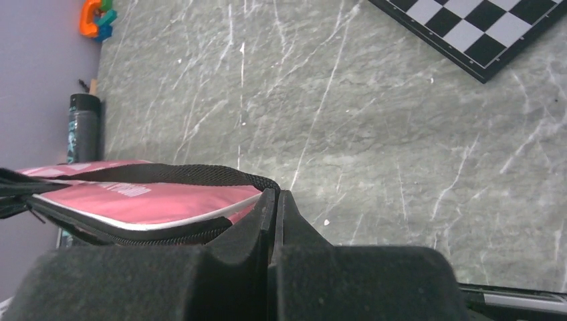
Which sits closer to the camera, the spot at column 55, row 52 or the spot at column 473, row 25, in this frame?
spot at column 473, row 25
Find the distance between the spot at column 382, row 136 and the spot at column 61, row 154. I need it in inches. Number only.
32.1
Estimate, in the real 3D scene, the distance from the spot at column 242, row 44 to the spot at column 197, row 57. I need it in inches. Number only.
4.8
